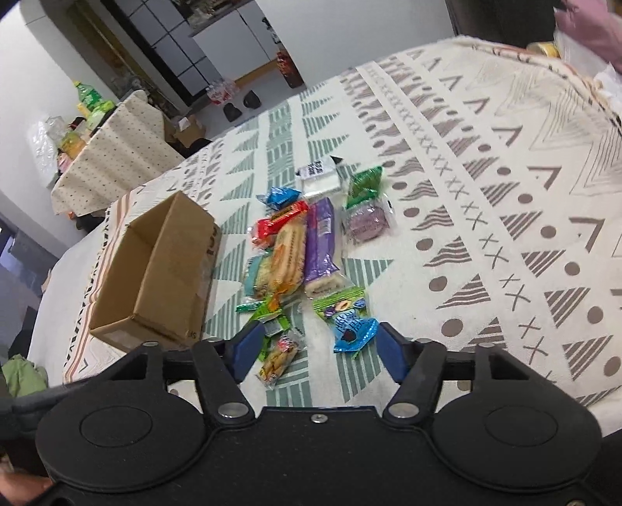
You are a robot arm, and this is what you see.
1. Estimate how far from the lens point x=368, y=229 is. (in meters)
0.294
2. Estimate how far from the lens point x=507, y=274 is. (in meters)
0.210
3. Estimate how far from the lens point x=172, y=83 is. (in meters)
2.639
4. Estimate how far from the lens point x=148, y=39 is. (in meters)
2.106
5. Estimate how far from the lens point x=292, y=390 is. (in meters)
0.253
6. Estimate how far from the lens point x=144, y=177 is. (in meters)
0.906
